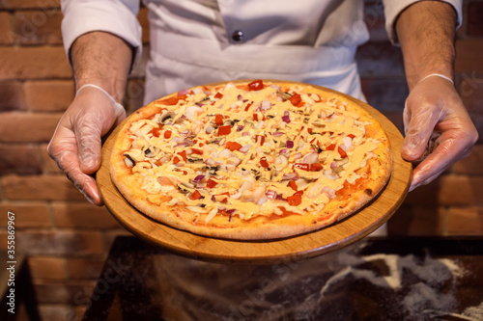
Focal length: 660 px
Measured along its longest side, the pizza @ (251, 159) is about 0.320 m.
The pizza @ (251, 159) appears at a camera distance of 0.765 m.
